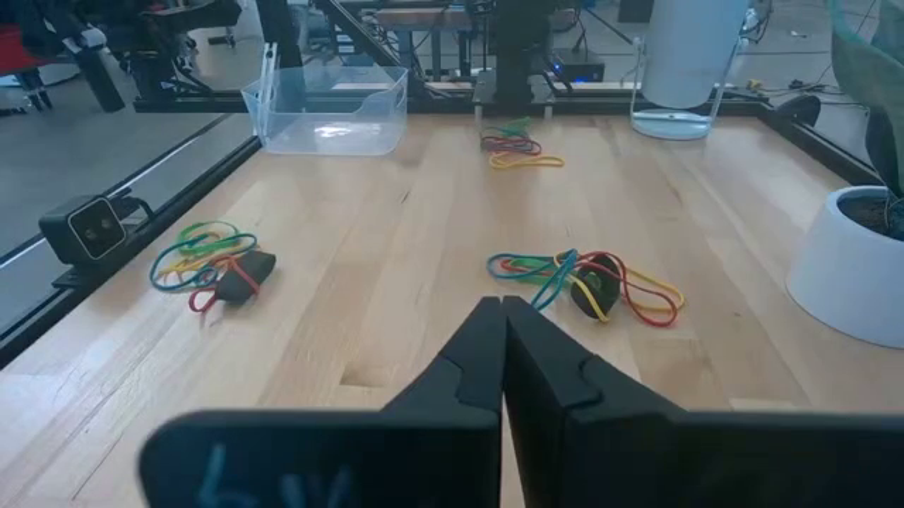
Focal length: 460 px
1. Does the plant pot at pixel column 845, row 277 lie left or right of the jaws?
right
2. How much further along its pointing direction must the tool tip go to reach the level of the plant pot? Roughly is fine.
18 cm
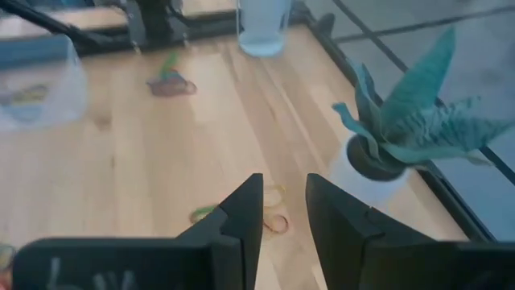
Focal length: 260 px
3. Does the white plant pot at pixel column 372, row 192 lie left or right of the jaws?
right
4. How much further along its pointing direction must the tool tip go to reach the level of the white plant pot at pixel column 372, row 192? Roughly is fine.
22 cm
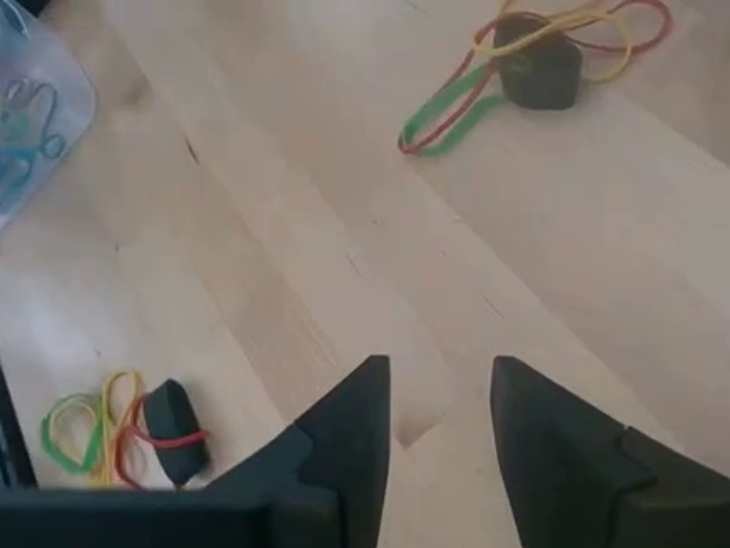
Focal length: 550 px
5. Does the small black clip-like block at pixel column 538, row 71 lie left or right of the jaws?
right
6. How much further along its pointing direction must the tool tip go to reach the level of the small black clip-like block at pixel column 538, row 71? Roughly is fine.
17 cm
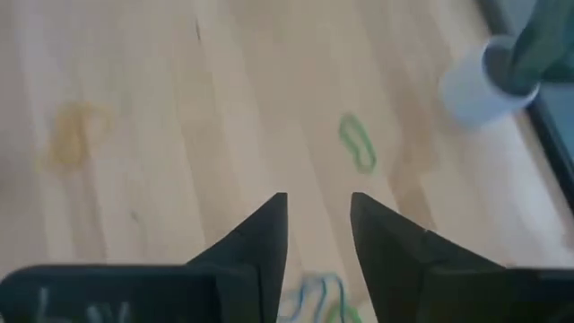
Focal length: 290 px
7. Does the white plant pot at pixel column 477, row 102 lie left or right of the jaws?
right
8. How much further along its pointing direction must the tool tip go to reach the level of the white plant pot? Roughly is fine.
30 cm
